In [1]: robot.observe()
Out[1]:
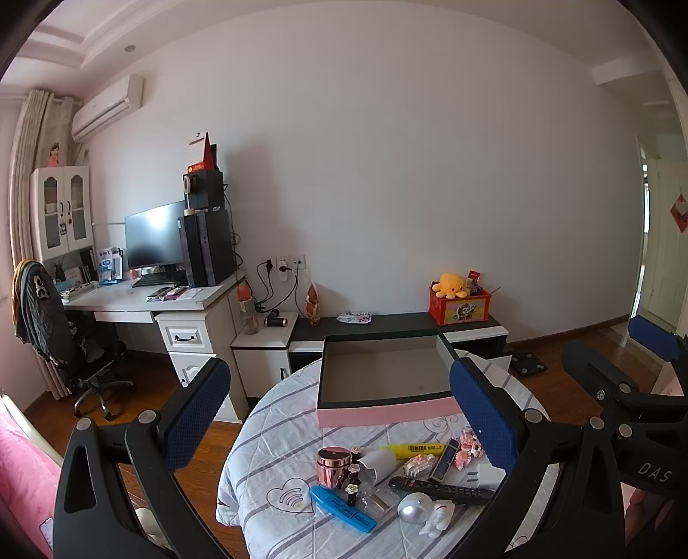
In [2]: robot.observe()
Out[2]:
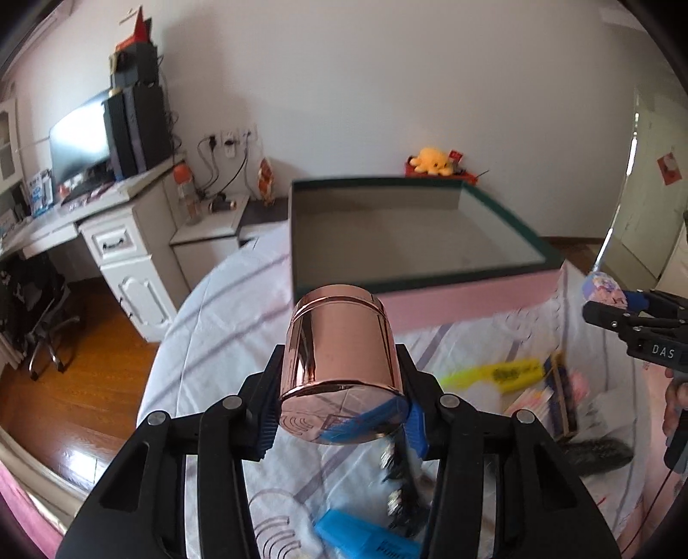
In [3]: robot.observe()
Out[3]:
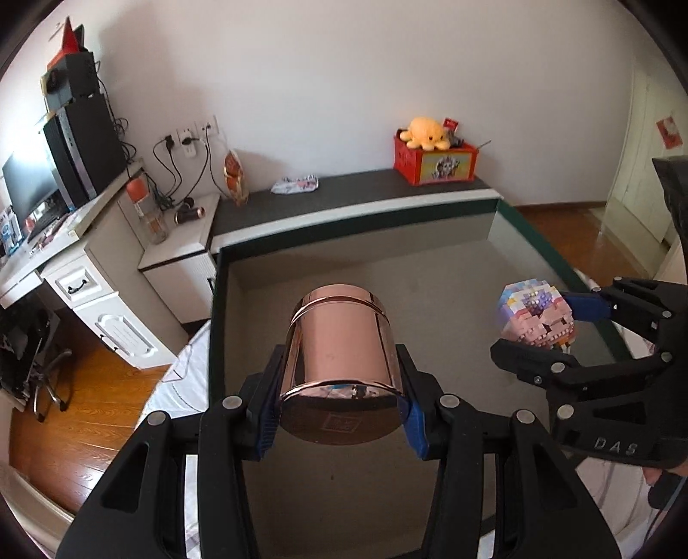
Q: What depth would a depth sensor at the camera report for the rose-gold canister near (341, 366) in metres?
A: 0.08
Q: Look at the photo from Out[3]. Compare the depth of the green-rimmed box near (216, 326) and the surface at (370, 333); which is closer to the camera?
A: surface at (370, 333)
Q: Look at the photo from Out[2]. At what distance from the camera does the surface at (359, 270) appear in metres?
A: 0.28
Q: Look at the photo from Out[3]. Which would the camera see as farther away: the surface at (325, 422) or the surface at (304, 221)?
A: surface at (304, 221)
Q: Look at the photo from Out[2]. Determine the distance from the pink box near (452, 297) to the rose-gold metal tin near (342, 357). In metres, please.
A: 0.15
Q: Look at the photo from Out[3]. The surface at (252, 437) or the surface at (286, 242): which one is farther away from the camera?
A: surface at (286, 242)
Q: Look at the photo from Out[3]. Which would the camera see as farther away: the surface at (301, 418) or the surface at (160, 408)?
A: surface at (160, 408)
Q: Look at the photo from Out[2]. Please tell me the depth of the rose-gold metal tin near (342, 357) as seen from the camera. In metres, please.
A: 0.08
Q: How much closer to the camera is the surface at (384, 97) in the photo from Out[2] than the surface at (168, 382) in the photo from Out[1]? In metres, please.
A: 0.51
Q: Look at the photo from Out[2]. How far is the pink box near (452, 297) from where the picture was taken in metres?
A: 0.20
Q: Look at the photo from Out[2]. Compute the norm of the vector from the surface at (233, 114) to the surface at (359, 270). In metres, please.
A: 1.14
